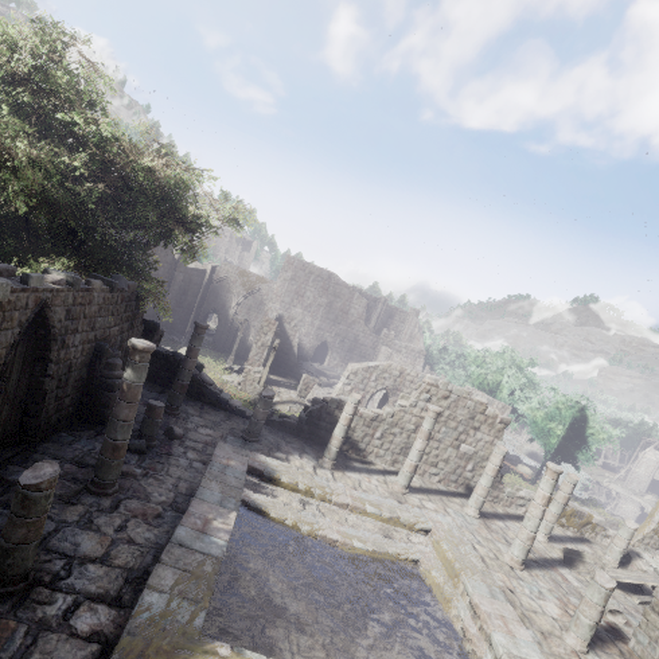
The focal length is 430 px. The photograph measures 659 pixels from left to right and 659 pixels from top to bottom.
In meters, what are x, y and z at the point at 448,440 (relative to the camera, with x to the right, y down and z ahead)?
(5.86, 5.54, 21.15)

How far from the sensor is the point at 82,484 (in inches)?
409

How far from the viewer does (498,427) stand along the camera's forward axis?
21.3m

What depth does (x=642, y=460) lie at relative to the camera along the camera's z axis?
7477 cm

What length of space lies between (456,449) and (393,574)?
32.7 feet

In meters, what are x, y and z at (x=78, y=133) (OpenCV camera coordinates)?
(-9.29, -7.17, 16.07)

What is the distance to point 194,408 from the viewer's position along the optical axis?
18.9 m

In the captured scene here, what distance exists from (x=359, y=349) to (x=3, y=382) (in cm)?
4473

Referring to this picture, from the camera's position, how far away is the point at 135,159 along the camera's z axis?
1207cm

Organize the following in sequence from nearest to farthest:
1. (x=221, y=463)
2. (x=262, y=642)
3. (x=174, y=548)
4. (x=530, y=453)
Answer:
(x=262, y=642)
(x=174, y=548)
(x=221, y=463)
(x=530, y=453)

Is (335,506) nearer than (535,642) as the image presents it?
No

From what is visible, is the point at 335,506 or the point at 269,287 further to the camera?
the point at 269,287

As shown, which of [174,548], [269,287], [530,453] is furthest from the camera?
[530,453]

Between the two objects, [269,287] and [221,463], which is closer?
[221,463]

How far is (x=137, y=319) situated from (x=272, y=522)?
950 centimetres

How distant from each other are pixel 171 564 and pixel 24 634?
2.65 metres

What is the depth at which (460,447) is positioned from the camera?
69.6ft

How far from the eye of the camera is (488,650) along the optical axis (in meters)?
10.5

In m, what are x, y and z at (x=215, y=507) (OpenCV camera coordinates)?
(-3.01, 4.74, 11.00)

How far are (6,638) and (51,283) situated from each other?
7.39 meters

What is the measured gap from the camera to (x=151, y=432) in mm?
13686

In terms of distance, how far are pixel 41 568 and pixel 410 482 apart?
14.2m

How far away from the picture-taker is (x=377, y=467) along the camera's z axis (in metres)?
20.2
